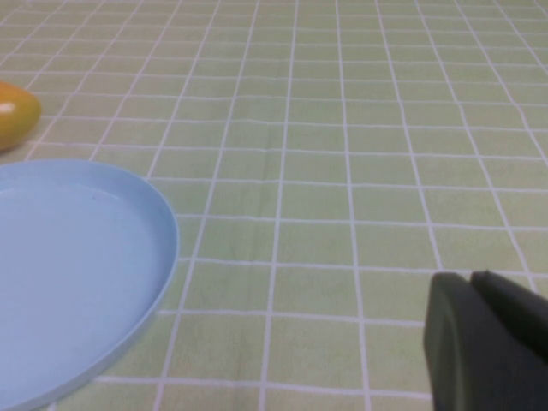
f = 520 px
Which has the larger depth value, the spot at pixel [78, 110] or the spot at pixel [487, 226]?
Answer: It's the spot at pixel [78, 110].
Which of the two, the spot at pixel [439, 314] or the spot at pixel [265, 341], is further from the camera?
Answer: I think the spot at pixel [265, 341].
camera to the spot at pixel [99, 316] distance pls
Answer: The spot at pixel [99, 316] sits about 11.1 inches away.
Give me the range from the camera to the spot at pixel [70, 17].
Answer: Roughly 25.2 inches.
